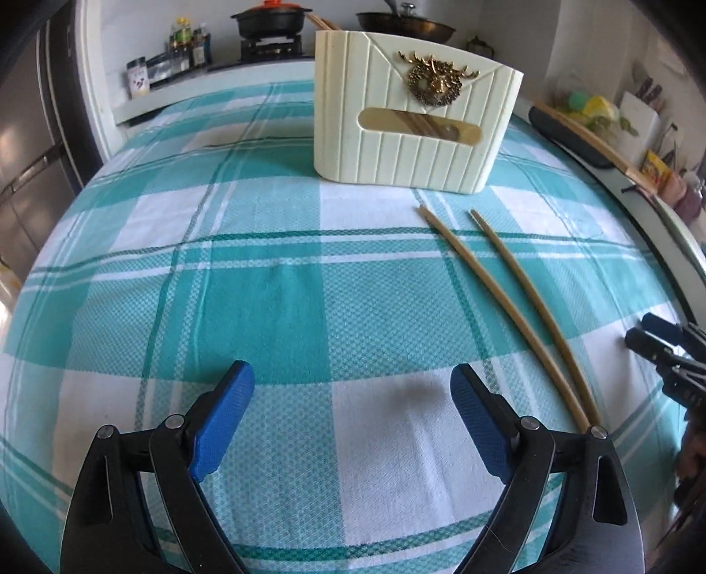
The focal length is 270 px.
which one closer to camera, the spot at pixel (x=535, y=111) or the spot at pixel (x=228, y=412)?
The spot at pixel (x=228, y=412)
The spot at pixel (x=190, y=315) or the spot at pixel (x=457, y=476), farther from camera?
The spot at pixel (x=190, y=315)
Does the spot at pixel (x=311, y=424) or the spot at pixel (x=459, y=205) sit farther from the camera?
The spot at pixel (x=459, y=205)
